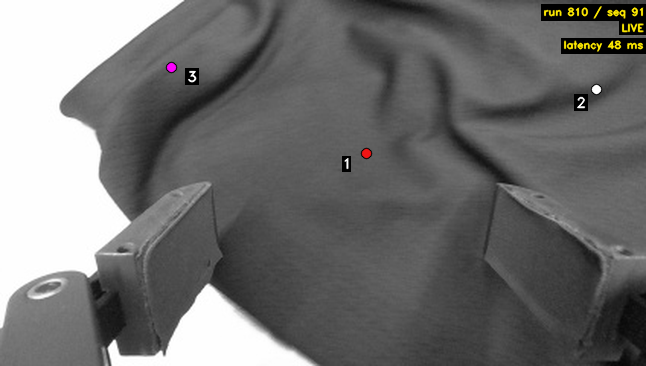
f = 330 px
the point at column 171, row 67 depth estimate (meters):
0.143
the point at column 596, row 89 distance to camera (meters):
0.135
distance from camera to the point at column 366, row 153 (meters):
0.124
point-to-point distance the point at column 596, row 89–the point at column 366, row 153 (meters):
0.101
